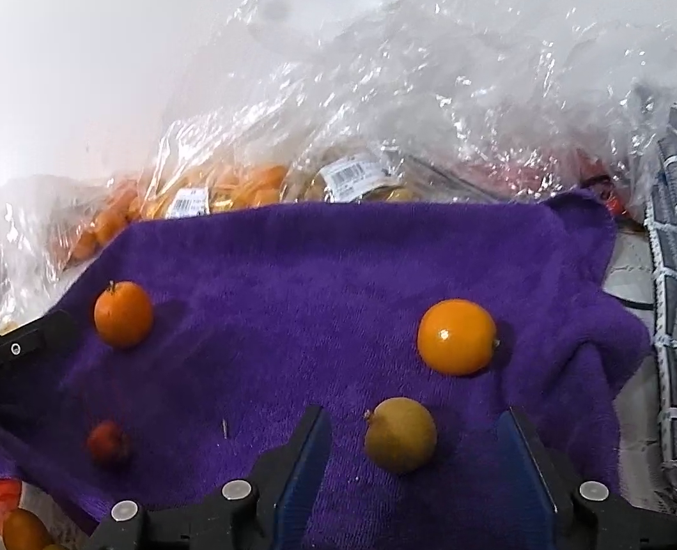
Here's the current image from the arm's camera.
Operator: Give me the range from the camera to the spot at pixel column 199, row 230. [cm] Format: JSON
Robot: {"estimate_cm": 28.2}
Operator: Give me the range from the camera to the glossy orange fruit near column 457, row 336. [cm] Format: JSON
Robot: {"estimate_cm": 15.3}
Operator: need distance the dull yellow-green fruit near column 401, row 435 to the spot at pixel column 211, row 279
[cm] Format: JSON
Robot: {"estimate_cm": 18.8}
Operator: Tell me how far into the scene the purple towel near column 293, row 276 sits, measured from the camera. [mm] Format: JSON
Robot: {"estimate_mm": 251}
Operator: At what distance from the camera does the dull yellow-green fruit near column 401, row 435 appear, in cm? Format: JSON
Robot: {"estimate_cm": 12.7}
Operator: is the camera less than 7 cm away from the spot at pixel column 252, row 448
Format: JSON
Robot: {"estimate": false}
